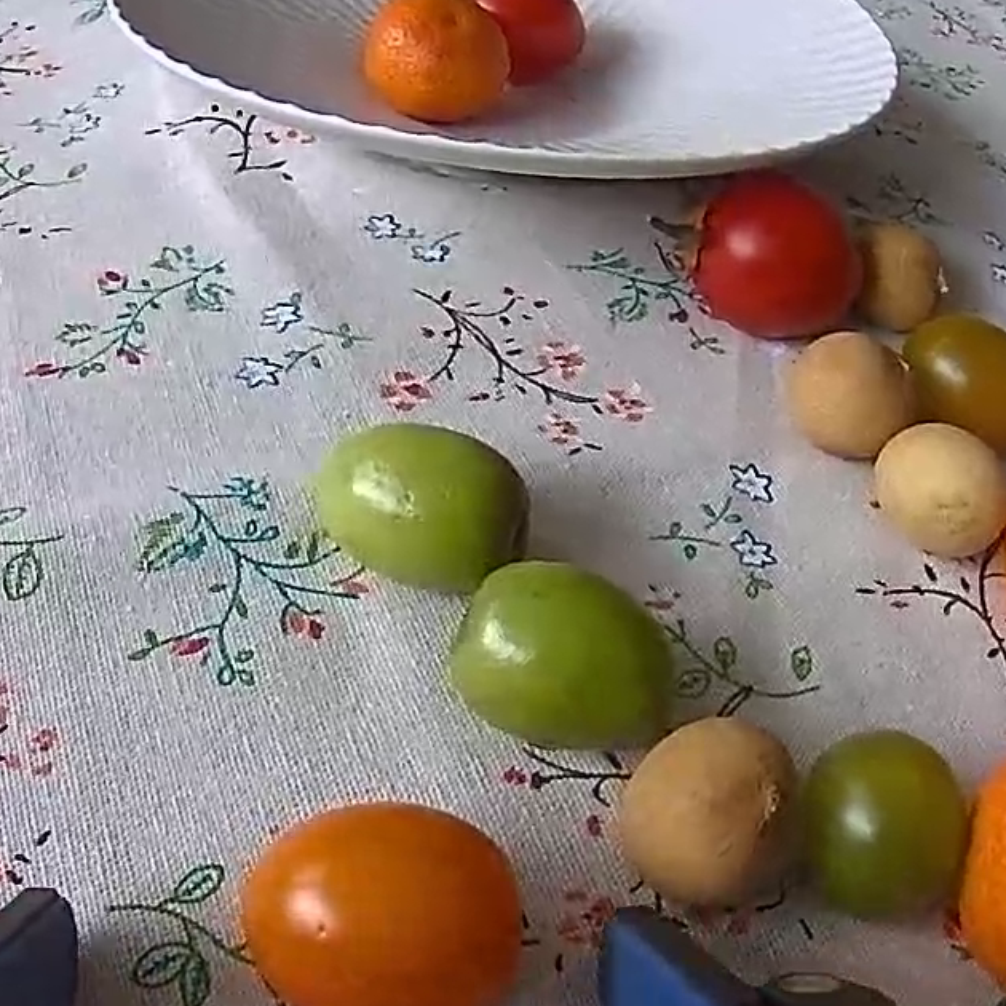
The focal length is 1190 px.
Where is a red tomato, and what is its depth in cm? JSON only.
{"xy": [775, 262], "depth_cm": 23.2}
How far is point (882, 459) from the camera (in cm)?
21.1
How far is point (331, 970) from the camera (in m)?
0.140
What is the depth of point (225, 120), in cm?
30.3
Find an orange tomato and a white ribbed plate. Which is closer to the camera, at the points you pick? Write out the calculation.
Orange tomato: pixel (385, 918), depth ≈ 14.0 cm
White ribbed plate: pixel (722, 61), depth ≈ 30.0 cm
Comparison: 14.0 < 30.0
Answer: orange tomato
